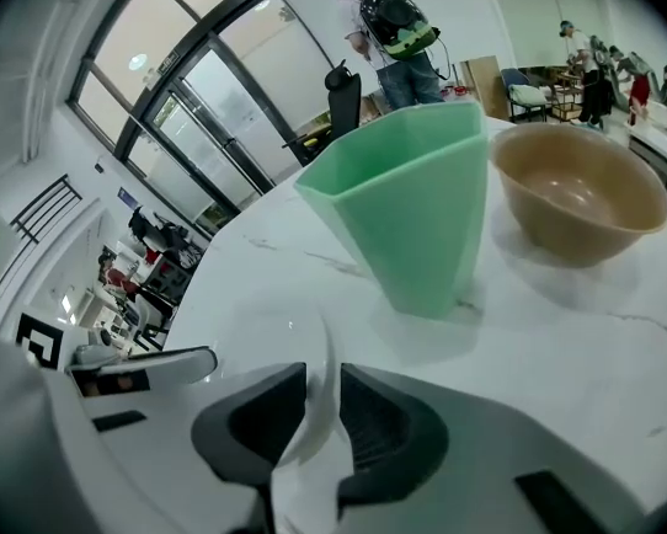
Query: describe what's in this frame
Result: A black-tipped gripper holds something white and glossy over a white table with a green angular cup and a brown bowl, with people and glass doors in the room behind.
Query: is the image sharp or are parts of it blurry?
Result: It's bright and mostly clear, but a bit soft, with small background details smeared.
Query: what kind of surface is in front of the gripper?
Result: White marble-look tabletop
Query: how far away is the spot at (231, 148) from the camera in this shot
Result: roughly 87.7 inches
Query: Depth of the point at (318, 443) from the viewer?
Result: roughly 3.4 inches
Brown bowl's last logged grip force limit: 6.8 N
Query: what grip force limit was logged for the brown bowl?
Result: 6.8 N
